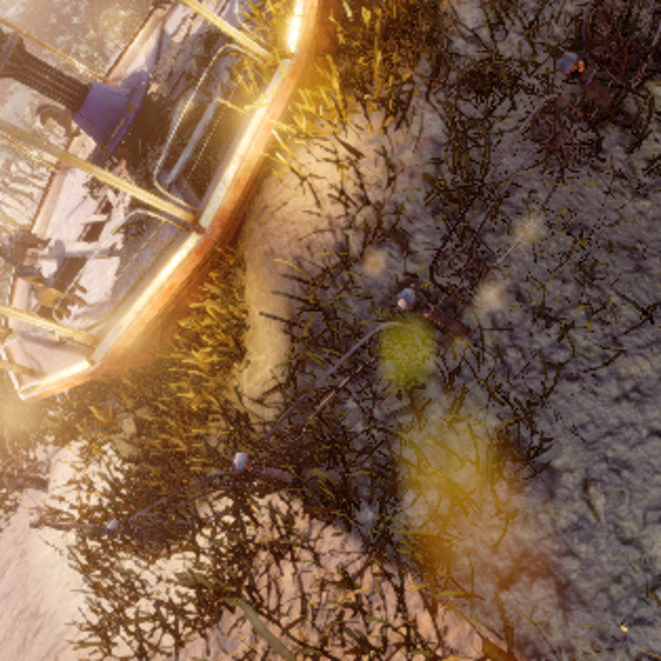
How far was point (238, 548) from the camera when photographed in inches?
241

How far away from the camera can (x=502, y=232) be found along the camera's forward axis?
516 cm

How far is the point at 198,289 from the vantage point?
7792 mm

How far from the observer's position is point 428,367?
5.37 m

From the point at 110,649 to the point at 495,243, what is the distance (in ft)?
16.7

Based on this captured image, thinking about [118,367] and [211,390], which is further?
[118,367]

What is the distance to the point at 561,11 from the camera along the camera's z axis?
5017mm

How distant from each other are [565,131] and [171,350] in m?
5.27

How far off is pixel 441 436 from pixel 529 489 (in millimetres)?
753

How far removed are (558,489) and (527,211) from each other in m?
1.99

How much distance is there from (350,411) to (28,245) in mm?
7620

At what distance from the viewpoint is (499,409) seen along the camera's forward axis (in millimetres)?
5011

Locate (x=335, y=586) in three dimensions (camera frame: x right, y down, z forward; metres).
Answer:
(0.05, 1.84, 5.42)

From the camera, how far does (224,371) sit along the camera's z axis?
7.50 meters

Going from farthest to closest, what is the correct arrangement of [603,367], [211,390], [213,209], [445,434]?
1. [211,390]
2. [213,209]
3. [445,434]
4. [603,367]

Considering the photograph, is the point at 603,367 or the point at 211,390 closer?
the point at 603,367

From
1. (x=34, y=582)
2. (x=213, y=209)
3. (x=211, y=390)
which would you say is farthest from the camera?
(x=34, y=582)

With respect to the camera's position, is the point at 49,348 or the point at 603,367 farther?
the point at 49,348

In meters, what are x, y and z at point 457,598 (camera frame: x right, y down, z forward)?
(0.85, 1.71, 4.77)

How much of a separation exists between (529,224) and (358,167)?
166 centimetres

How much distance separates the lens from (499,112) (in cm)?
531

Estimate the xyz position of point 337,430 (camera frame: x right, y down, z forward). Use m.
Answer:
(0.07, 0.78, 5.87)

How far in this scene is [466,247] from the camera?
4799 millimetres
